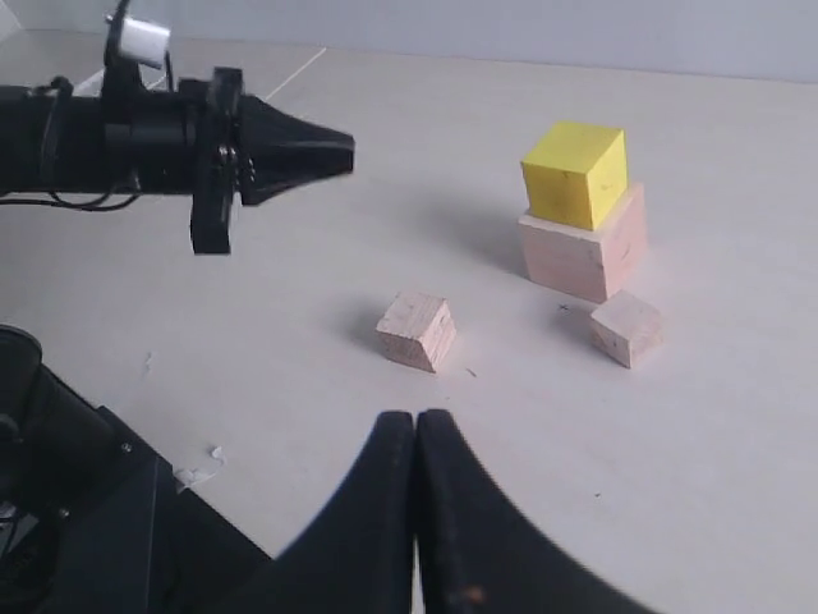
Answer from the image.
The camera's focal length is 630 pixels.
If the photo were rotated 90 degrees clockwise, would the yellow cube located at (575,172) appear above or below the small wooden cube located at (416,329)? below
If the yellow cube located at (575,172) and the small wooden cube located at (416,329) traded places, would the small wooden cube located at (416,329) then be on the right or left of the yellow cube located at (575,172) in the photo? right
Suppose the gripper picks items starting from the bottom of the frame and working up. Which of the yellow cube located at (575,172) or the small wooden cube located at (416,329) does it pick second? the yellow cube
